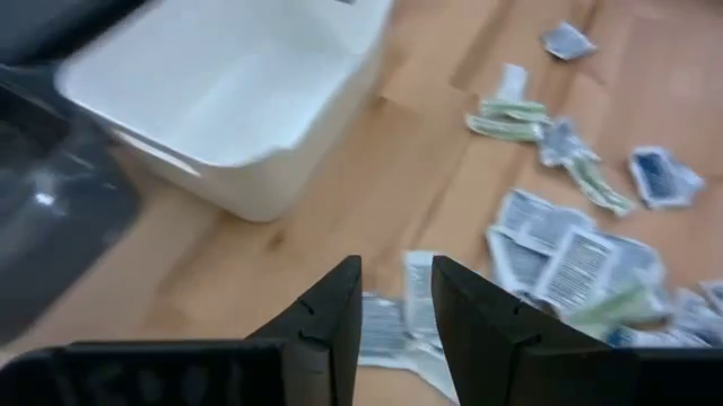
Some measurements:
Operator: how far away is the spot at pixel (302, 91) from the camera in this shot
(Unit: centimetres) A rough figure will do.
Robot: Approximately 31 cm.
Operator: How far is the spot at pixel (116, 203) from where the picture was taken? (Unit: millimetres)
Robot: Approximately 230 mm.
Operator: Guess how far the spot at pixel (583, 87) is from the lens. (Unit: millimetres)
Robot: Approximately 329 mm.
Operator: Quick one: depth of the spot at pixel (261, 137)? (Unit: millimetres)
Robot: Approximately 286 mm.
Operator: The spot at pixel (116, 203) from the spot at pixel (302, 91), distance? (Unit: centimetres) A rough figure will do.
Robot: Approximately 16 cm.
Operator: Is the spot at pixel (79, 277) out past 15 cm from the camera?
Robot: Yes.
